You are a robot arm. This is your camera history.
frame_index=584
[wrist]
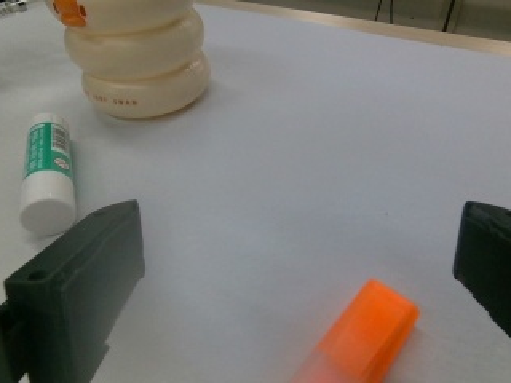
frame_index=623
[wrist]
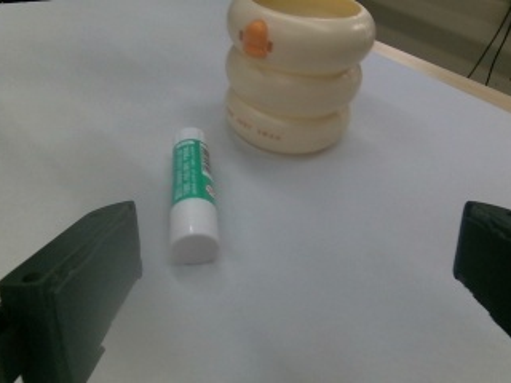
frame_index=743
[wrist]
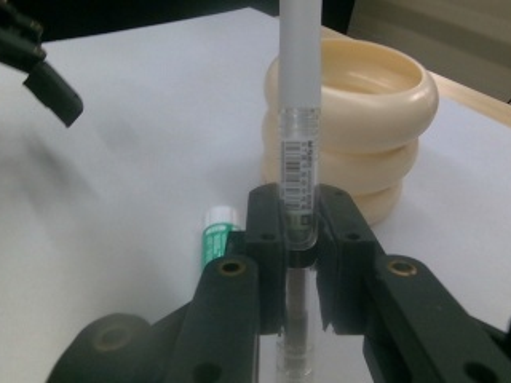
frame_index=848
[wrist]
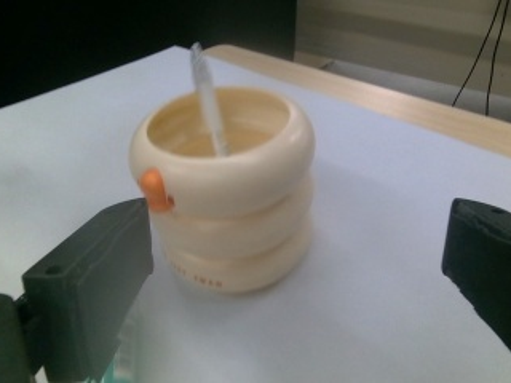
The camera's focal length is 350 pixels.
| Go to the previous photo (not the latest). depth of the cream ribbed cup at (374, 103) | 17.3 cm |
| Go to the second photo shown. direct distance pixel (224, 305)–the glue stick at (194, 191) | 6.3 cm |
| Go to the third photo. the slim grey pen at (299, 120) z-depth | 8.5 cm |
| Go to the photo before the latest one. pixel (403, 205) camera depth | 25.6 cm |
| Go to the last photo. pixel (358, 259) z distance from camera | 22.8 cm |
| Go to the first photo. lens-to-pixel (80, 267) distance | 6.4 cm |
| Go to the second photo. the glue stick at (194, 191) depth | 19.5 cm |
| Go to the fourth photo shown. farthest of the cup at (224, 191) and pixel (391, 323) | Pixel (391, 323) |
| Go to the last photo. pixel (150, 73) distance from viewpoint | 50.8 cm |
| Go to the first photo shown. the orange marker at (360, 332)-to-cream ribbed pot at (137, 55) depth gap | 10.7 cm |
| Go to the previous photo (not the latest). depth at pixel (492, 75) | 124.6 cm |
